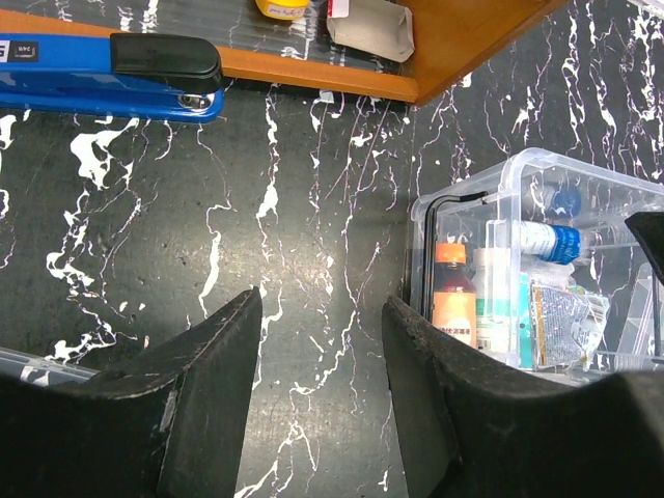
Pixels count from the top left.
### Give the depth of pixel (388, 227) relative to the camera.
Maybe 35.5 cm.

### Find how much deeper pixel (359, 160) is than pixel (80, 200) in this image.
Roughly 8.1 cm.

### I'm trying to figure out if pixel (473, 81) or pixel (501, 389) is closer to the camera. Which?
Closer: pixel (501, 389)

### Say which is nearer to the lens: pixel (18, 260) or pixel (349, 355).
Should be pixel (18, 260).

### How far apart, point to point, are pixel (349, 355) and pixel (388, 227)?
The distance is about 11.3 cm.

